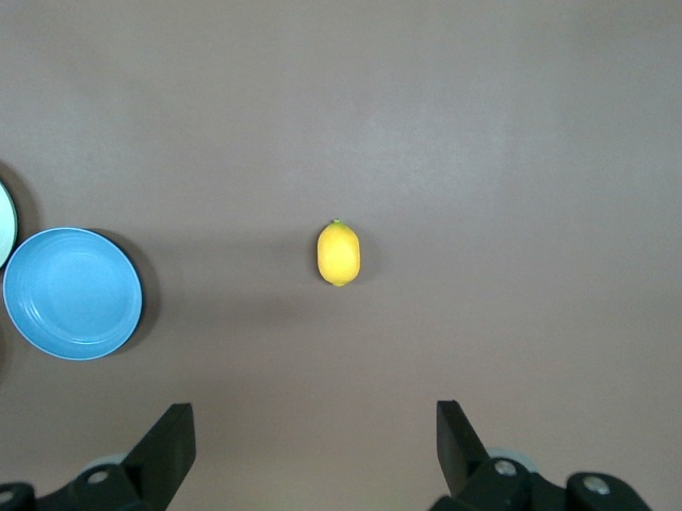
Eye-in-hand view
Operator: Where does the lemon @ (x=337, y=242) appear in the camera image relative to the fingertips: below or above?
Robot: above
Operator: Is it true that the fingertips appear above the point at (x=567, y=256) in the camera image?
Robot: no
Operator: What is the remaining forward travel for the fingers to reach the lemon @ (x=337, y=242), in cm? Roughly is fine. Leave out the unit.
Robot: 40
